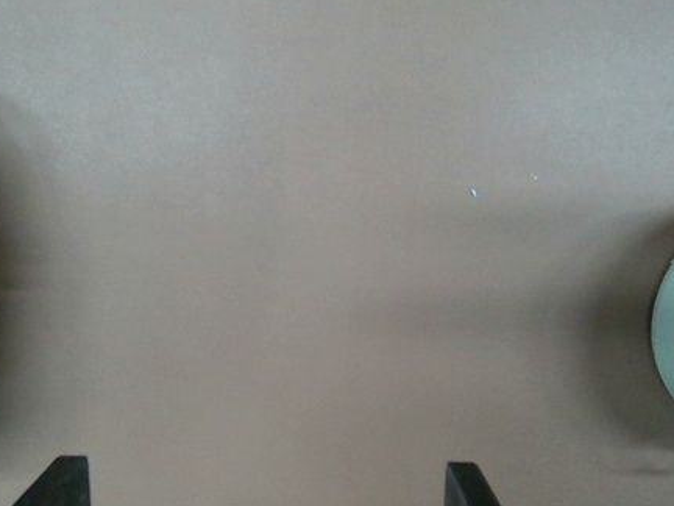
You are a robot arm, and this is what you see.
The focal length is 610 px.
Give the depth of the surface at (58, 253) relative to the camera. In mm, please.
586
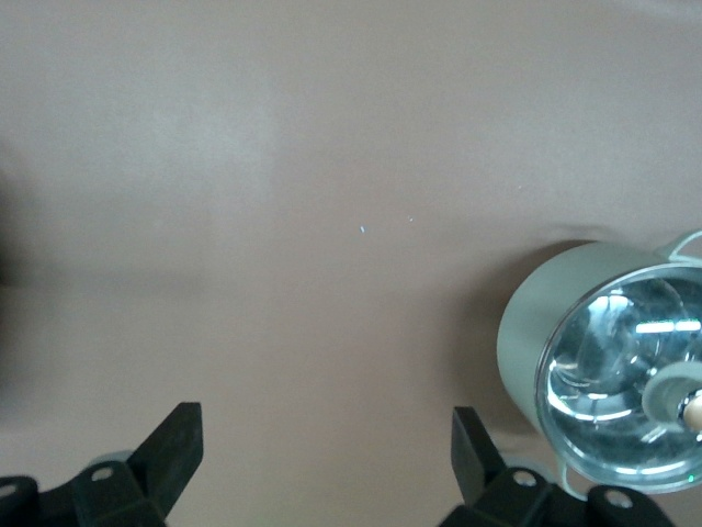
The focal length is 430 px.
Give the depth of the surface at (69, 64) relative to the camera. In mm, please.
485
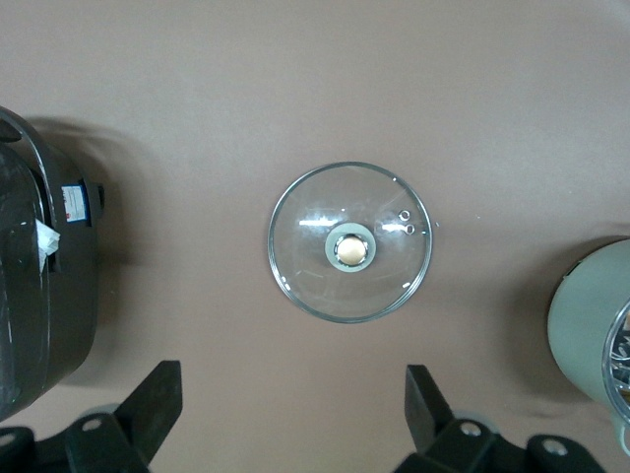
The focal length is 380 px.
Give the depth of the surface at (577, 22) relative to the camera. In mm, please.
514
